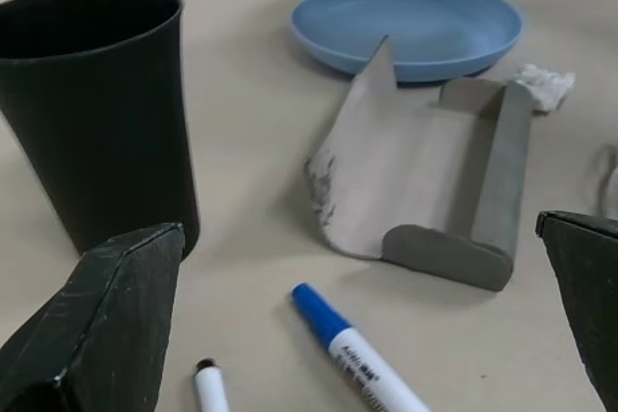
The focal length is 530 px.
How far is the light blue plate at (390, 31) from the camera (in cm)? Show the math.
Physical size ≈ 18.5 cm
Endpoints: (294, 31), (520, 31)
Apparent size = 520 − 294 = 226 px
Depth = focal length × physical size / apparent size = 530 × 18.5 / 226 = 43.4 cm
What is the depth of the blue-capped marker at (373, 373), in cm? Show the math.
Physical size ≈ 1.5 cm
Endpoints: (359, 387), (387, 362)
Apparent size = √((387 − 359)² + (387 − 362)²) = 38 px
Depth = focal length × physical size / apparent size = 530 × 1.5 / 38 = 20.9 cm
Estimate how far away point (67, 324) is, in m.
0.06
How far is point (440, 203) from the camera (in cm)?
29.2
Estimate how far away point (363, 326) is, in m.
0.23
